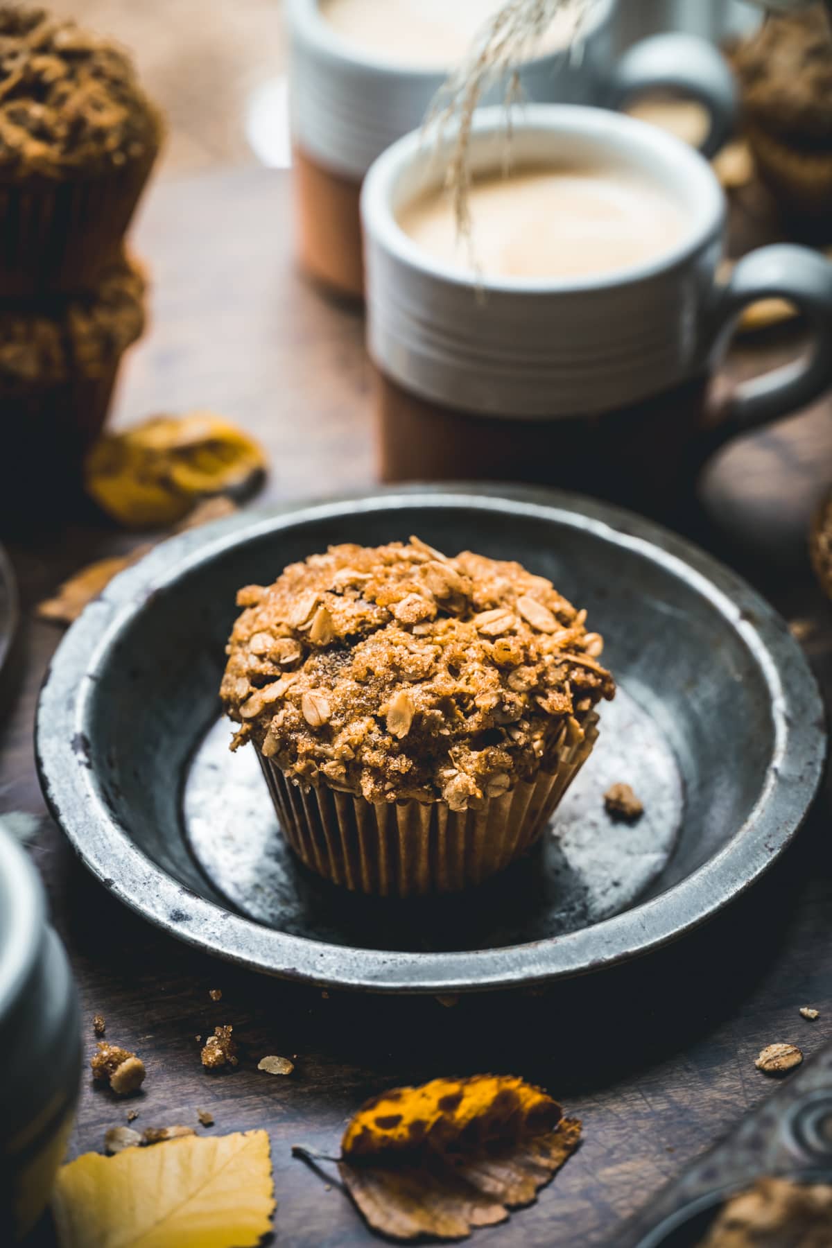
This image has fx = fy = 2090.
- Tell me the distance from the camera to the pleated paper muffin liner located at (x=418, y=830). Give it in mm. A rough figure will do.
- 404 millimetres.
